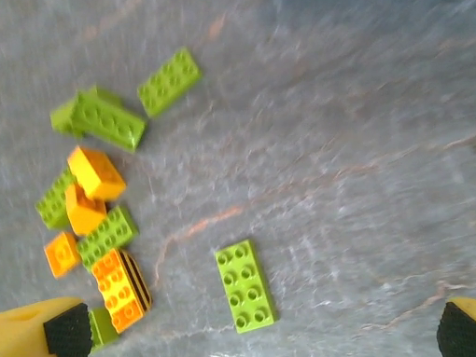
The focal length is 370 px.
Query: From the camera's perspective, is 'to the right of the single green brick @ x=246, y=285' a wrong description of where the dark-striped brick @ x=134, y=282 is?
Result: yes
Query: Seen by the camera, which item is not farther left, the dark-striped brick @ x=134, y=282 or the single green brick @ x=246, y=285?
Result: the single green brick
